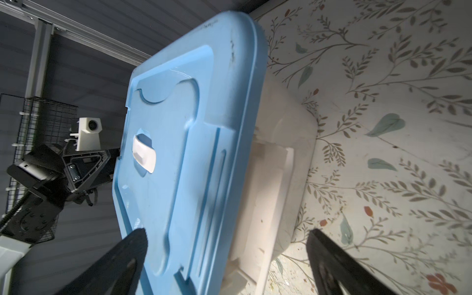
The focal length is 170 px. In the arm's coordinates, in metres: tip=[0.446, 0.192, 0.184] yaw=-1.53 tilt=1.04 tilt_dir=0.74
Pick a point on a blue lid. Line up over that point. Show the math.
Blue lid: at (195, 87)
Going straight down, the gripper lands at: (225, 238)
Offset right in the picture ≈ -0.019 m
Offset up in the picture ≈ 0.094 m
Picture right, in the arm's axes = (cos(yaw), sin(yaw)) = (cos(-1.53), sin(-1.53)) = (0.041, -0.999)
Picture up, in the arm's axes = (-sin(yaw), cos(yaw)) = (0.999, 0.041)
Move = offset right * picture right + offset up * picture up = -0.019 * (0.041, -0.999) + 0.094 * (0.999, 0.041) = (0.093, 0.023) m
New position = tip + move = (0.446, 0.192) + (0.093, 0.023) = (0.539, 0.215) m
Length of the move = sqrt(0.093^2 + 0.023^2) = 0.096 m
Lined up before the move (within 0.02 m)? 0.096 >= 0.02, so no
